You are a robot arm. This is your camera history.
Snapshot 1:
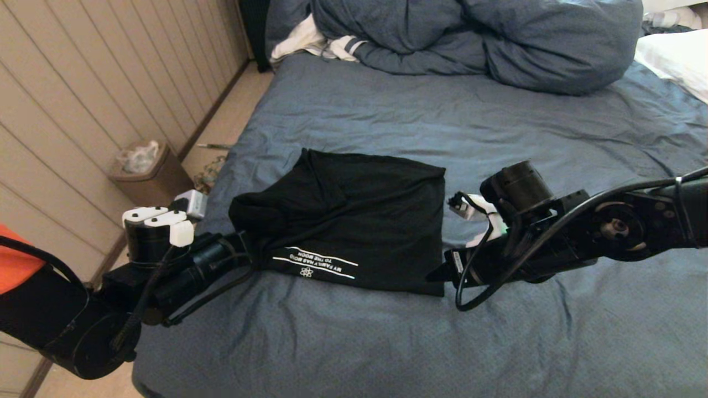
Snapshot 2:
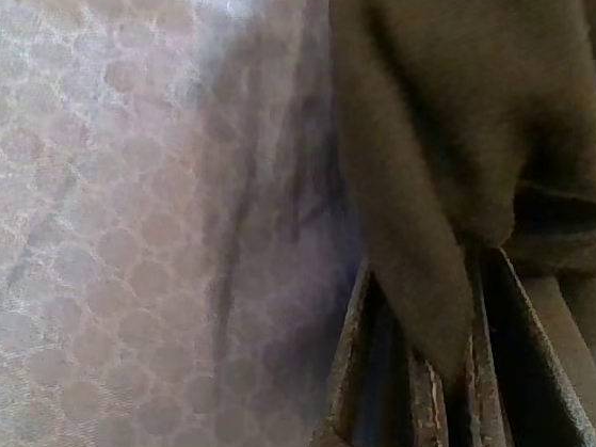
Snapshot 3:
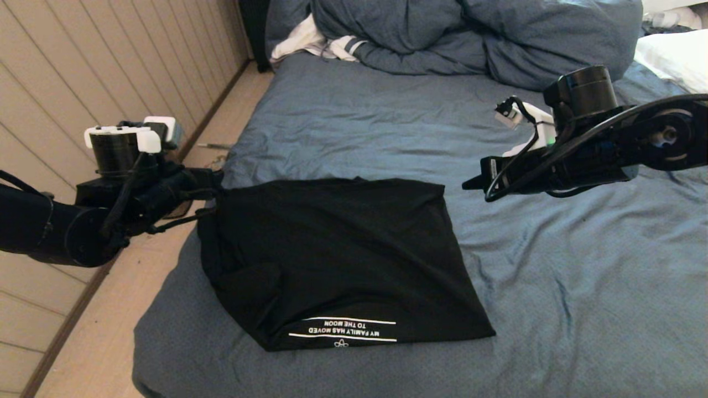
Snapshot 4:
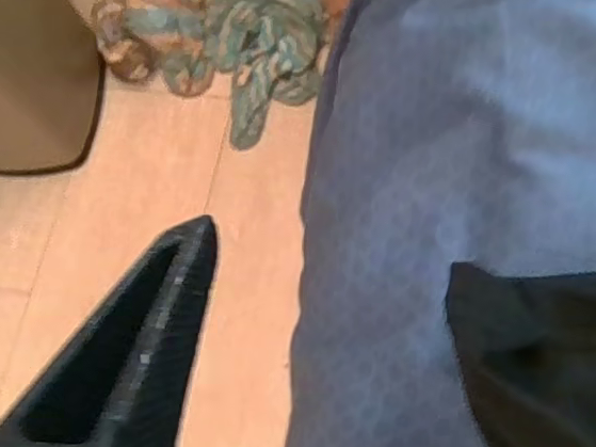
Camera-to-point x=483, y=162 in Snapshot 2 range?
roughly 4.1 inches
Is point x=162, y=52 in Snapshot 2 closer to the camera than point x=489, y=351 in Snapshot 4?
yes
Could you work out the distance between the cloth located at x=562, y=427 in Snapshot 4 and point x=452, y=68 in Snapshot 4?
roughly 5.2 inches
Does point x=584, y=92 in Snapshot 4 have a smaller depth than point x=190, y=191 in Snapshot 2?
no
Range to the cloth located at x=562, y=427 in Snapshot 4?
roughly 6.9 inches
